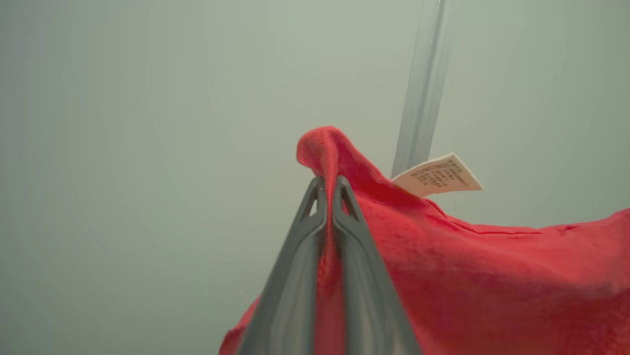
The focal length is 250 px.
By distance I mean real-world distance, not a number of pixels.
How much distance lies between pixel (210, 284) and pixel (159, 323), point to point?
14.1 centimetres
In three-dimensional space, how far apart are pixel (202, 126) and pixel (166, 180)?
12.0 centimetres
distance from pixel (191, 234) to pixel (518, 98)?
69.2 centimetres
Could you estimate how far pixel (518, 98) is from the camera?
48.2 centimetres
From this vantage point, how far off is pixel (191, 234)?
48.2 centimetres
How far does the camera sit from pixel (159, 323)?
51.6 centimetres
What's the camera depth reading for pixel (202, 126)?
44.2 centimetres
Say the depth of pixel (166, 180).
45.8 centimetres
